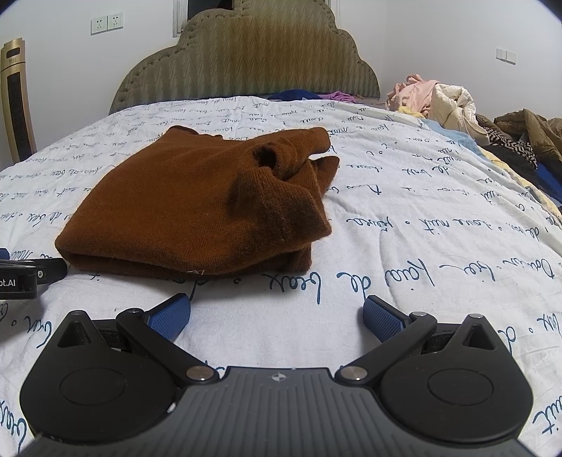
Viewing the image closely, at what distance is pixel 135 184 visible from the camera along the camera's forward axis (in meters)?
0.197

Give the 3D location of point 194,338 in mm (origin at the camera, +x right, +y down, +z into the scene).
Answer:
(-44, 53, 125)

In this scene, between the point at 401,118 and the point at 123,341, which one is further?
the point at 401,118

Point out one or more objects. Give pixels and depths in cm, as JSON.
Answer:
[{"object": "bed", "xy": [404, 246], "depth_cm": 19.3}, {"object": "headboard", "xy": [246, 60], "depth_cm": 126.9}, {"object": "brown sweater", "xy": [197, 211], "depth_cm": 17.5}]

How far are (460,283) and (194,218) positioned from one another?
19.5 centimetres

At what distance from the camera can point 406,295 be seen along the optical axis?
15.3cm

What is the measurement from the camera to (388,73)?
1.890 meters

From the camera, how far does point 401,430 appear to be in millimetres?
37

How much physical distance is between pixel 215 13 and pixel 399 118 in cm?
118.9

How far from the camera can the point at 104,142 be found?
42.5cm

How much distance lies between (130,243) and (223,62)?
145.0 cm

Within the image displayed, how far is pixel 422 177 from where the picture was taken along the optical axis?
1.006ft

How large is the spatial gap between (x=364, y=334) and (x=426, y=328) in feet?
0.197

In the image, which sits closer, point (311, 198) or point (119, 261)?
point (311, 198)

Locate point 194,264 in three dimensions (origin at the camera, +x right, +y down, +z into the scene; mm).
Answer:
(-46, 16, 140)

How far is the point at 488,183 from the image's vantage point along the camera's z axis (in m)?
0.289

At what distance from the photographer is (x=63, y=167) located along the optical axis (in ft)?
1.089

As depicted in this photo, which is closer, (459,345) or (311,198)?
(459,345)
